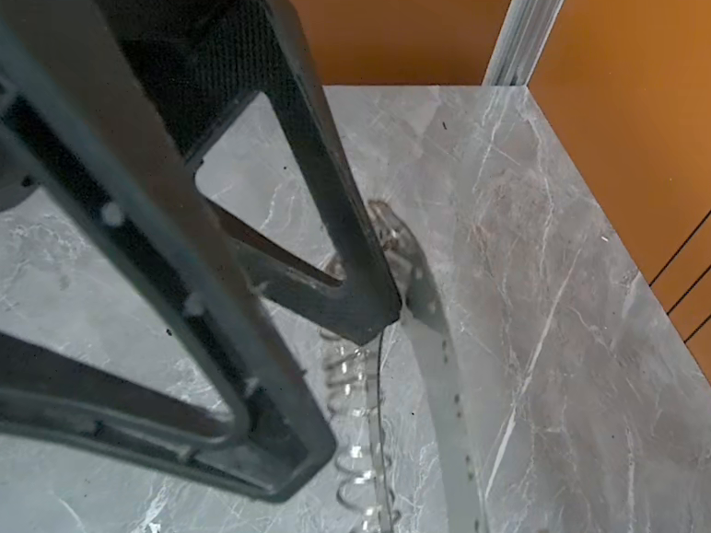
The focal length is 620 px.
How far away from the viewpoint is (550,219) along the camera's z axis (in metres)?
0.680

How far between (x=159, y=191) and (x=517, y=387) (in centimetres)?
49.7

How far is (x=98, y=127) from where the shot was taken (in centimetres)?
8.4

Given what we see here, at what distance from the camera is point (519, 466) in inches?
19.76

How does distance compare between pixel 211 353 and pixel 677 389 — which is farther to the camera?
pixel 677 389

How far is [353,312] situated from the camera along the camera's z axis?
170 mm

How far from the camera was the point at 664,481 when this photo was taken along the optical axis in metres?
0.510

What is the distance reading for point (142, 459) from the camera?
107 mm

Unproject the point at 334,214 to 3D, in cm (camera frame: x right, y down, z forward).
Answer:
(-0.3, -1.2, 16.6)

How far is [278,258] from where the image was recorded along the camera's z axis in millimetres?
173

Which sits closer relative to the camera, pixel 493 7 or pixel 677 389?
pixel 677 389

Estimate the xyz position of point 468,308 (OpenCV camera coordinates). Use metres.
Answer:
(0.109, 0.037, 0.588)

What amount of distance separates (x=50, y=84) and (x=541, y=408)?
1.693ft

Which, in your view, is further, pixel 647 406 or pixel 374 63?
pixel 374 63

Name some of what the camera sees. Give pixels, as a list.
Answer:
- keyring [451,405]

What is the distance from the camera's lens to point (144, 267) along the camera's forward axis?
9.0 centimetres

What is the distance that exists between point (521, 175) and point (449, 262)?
0.169 m

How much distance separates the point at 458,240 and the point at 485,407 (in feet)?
0.573
